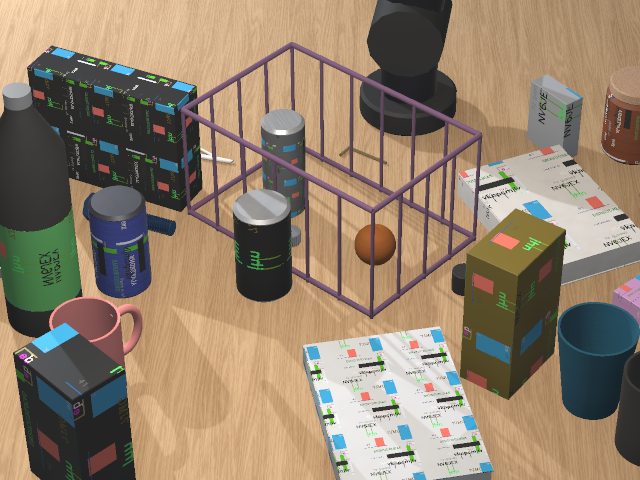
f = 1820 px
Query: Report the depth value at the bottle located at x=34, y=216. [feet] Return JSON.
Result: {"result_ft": 6.5}
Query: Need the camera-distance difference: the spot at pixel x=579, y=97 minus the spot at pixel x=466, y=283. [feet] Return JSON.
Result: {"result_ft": 1.2}
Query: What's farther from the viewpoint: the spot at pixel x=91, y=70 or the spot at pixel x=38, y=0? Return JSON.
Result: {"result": "spot at pixel x=38, y=0"}
